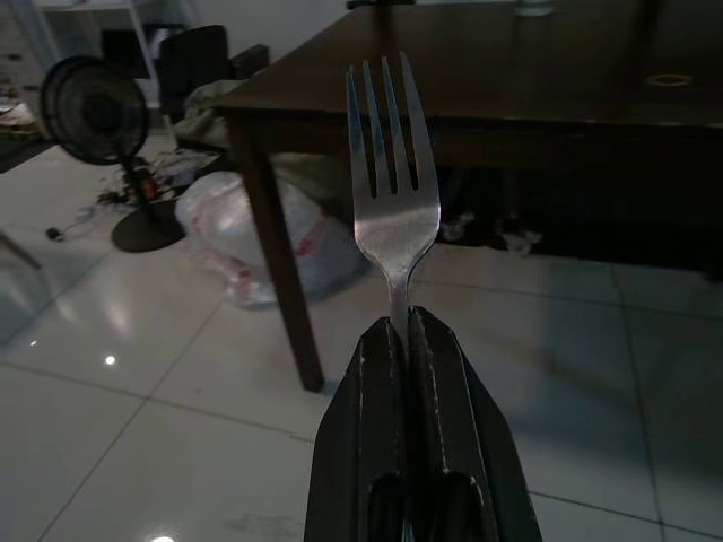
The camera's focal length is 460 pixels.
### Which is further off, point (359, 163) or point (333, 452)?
Point (359, 163)

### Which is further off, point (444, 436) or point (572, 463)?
Point (572, 463)

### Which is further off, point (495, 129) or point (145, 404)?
Point (145, 404)

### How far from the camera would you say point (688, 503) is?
79.8 cm

